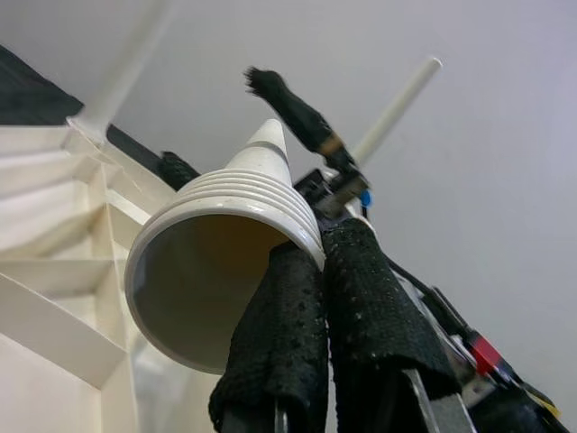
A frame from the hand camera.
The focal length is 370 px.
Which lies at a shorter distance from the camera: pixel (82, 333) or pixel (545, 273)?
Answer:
Pixel (82, 333)
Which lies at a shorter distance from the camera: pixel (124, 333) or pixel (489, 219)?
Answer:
Pixel (124, 333)
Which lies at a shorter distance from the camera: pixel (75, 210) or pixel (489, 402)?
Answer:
Pixel (489, 402)
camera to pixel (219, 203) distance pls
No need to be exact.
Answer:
8 cm
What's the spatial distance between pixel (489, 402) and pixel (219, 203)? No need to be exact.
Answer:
25 cm
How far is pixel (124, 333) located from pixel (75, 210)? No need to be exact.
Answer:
17 cm
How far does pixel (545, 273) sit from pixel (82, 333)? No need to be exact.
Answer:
94 cm
